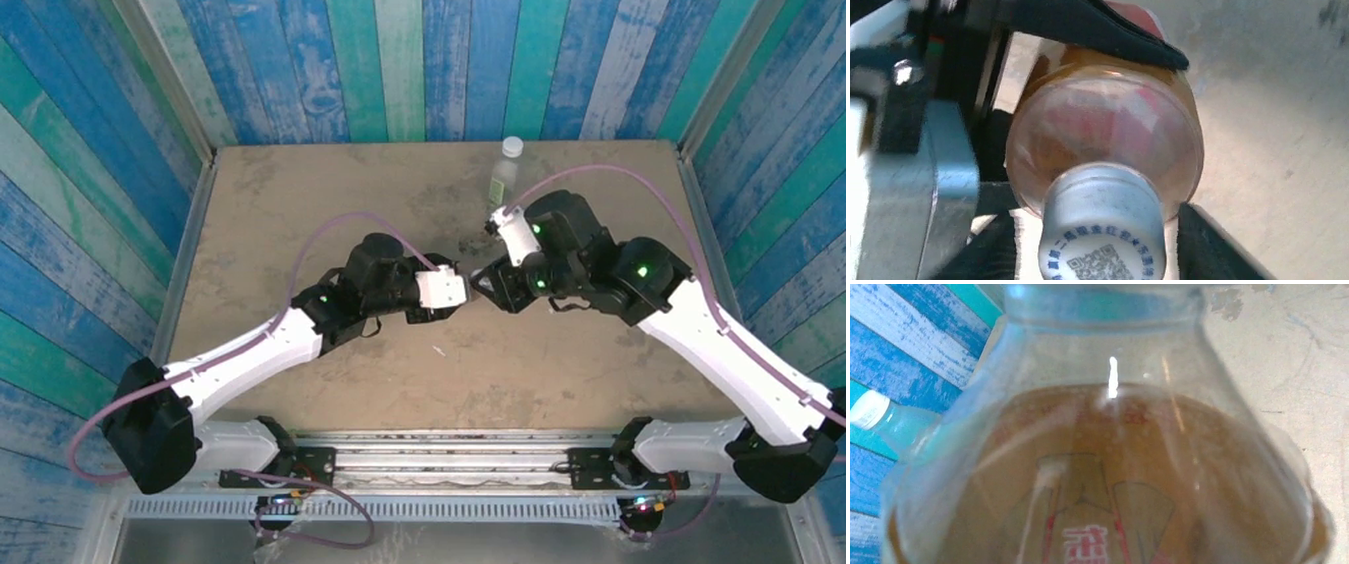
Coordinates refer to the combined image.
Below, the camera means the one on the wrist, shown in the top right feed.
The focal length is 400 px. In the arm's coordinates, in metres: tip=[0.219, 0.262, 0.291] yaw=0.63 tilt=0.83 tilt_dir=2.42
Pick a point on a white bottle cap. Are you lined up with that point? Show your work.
White bottle cap: at (1102, 251)
Going straight down, the gripper lands at: (1097, 226)
Error right in the image ≈ 0.002 m
Error up in the image ≈ -0.005 m
Image right, in the arm's axes = (cos(yaw), sin(yaw)) = (cos(0.63), sin(0.63)) = (0.808, 0.589)
Image up, in the arm's axes = (-sin(yaw), cos(yaw)) = (-0.589, 0.808)
Move = error right × image right + error up × image up = 0.002 × (0.808, 0.589) + (-0.005) × (-0.589, 0.808) = (0.005, -0.003) m
Target = tip + move = (0.219, 0.262) + (0.005, -0.003) = (0.224, 0.259) m
Length of the move = √(0.005² + (-0.003)²) = 0.006 m
Lined up (within 0.02 m)? 0.006 < 0.02, so yes
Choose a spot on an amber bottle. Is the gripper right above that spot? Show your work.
Amber bottle: at (1106, 124)
Going straight down, the gripper lands at: (1097, 226)
Error right in the image ≈ -0.001 m
Error up in the image ≈ 0.029 m
Image right, in the arm's axes = (cos(yaw), sin(yaw)) = (cos(0.63), sin(0.63)) = (0.808, 0.589)
Image up, in the arm's axes = (-sin(yaw), cos(yaw)) = (-0.589, 0.808)
Move = error right × image right + error up × image up = -0.001 × (0.808, 0.589) + 0.029 × (-0.589, 0.808) = (-0.018, 0.023) m
Target = tip + move = (0.219, 0.262) + (-0.018, 0.023) = (0.201, 0.285) m
Length of the move = √((-0.018)² + 0.023²) = 0.029 m
Lined up (within 0.02 m)? 0.029 ≥ 0.02, so no
